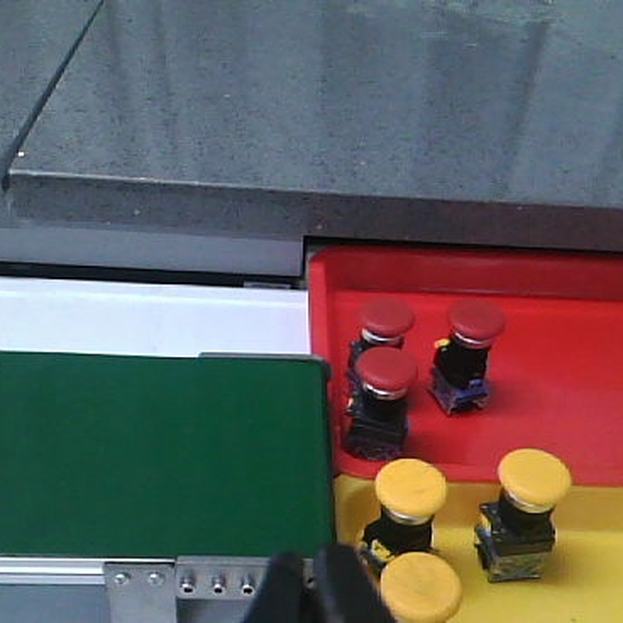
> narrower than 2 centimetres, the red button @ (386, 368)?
nope
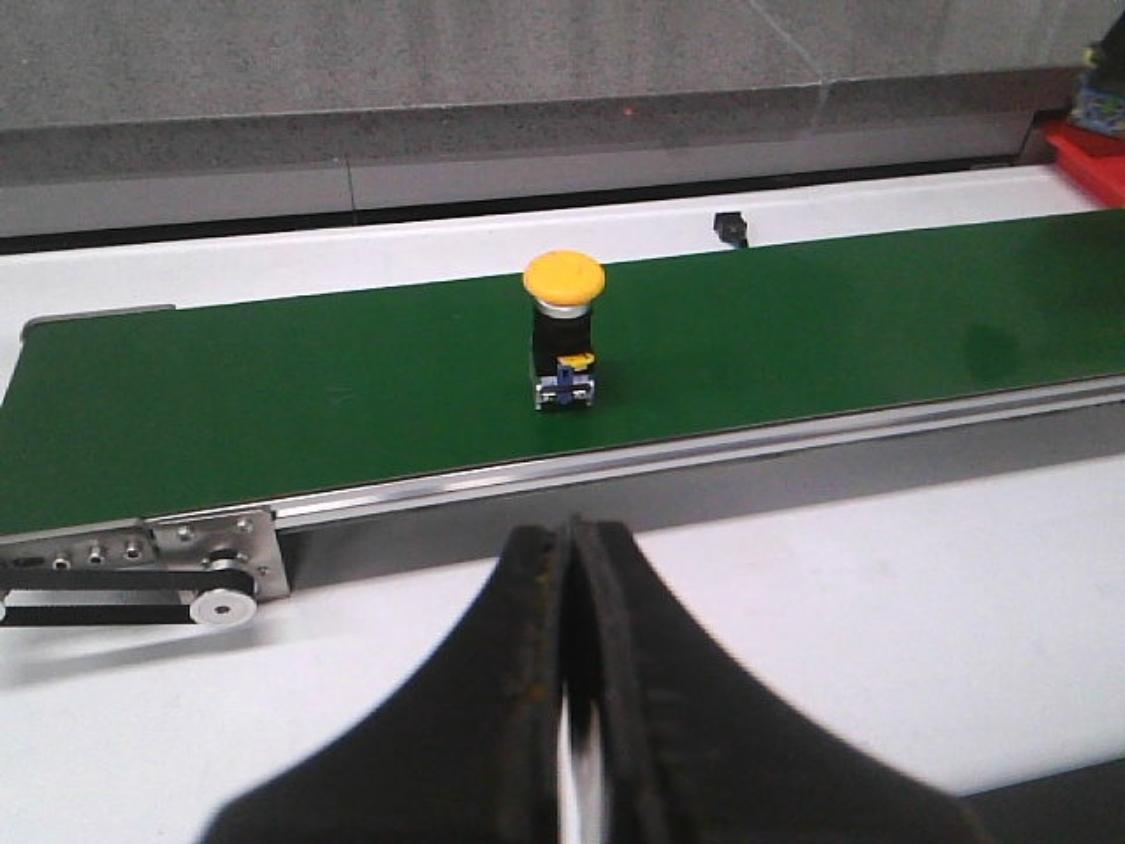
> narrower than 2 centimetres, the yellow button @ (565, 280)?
nope
